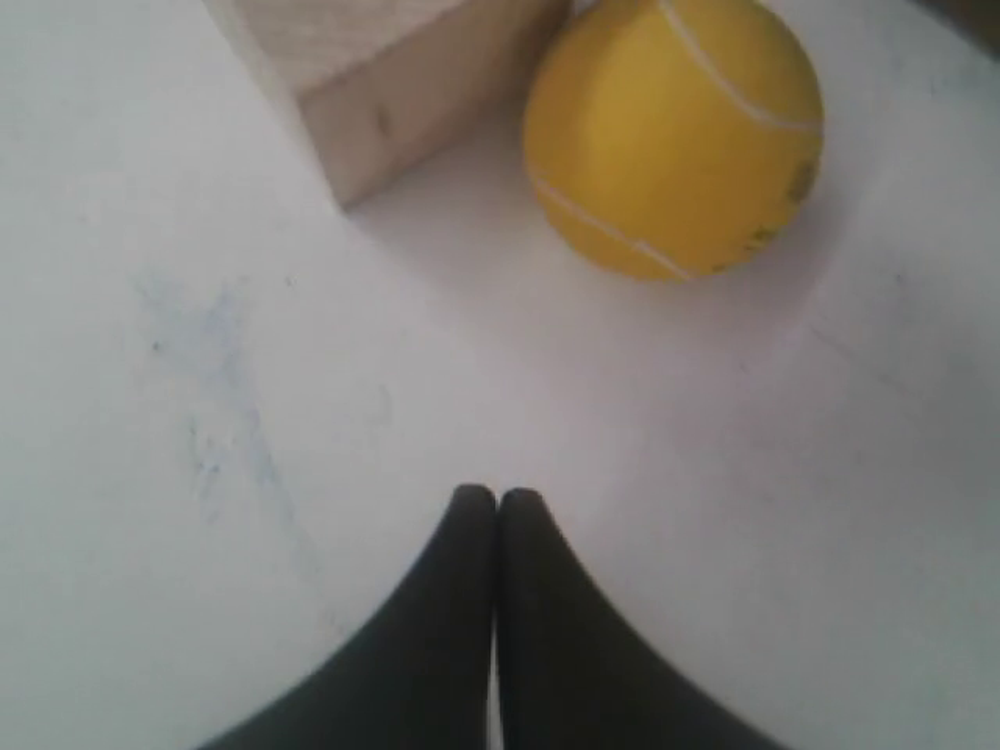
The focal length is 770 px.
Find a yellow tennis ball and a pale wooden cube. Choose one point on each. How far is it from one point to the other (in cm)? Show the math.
Yellow tennis ball: at (675, 117), depth ≈ 13.5 cm
Pale wooden cube: at (380, 82), depth ≈ 13.6 cm
Gap in the image plane ≈ 5.2 cm
Depth gap = 13.6 - 13.5 = 0.1 cm
Straight-line distance = √(gap in the image plane² + depth gap²) = √(5.2² + 0.1²) = 5.2 cm
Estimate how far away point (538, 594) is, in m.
0.085
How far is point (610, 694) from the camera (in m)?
0.067
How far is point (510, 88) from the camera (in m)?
0.183
